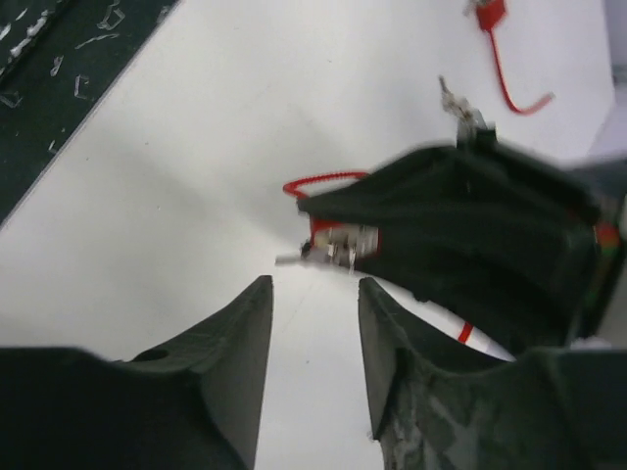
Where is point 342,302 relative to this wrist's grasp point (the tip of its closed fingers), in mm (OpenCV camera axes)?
(29, 50, 272)

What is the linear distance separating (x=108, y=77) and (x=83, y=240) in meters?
0.108

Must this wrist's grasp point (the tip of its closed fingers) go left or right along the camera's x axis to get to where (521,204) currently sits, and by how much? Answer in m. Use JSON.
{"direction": "right", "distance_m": 0.076}

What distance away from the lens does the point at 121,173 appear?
0.838ft

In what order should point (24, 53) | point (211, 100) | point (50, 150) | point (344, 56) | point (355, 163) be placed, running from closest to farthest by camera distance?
point (24, 53) → point (50, 150) → point (211, 100) → point (344, 56) → point (355, 163)

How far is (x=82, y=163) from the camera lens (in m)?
0.240

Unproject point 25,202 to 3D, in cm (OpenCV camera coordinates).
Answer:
(-17.5, -2.2, 22.7)

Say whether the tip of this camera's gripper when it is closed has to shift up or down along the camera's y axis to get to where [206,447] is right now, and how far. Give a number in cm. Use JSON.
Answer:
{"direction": "down", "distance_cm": 2.0}

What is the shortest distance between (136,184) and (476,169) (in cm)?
21.7

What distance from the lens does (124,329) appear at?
283 millimetres

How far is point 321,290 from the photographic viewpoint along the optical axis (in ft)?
1.303

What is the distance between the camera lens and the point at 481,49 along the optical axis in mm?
461

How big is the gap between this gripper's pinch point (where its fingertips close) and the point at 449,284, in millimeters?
62

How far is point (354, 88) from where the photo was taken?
0.357m

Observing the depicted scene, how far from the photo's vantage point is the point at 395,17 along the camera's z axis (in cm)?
36.6

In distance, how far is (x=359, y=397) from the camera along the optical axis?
485mm

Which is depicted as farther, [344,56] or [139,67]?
[344,56]

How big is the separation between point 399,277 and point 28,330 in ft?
0.778

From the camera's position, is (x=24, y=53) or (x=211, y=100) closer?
(x=24, y=53)

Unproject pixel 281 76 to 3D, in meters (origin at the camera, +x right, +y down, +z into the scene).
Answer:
(-0.029, -0.132, 0.309)

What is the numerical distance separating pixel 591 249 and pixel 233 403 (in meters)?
0.120

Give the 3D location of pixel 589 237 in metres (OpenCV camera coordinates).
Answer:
(0.088, -0.001, 0.122)

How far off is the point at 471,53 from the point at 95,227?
0.440 meters

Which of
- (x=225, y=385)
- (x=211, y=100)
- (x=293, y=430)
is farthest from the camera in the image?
(x=293, y=430)

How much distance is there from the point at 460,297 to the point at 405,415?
102 mm

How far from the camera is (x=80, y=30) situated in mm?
236

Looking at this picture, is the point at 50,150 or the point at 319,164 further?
the point at 319,164
